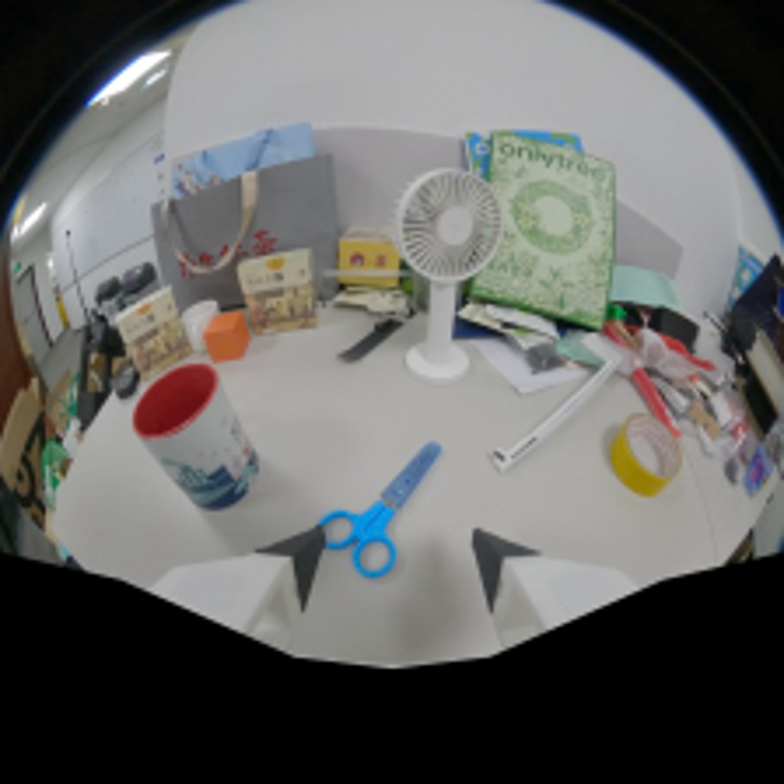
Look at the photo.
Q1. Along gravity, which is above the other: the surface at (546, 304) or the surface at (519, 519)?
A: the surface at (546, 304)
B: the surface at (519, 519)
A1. A: the surface at (546, 304)

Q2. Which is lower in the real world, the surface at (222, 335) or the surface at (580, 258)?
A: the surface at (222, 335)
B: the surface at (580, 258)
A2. A: the surface at (222, 335)

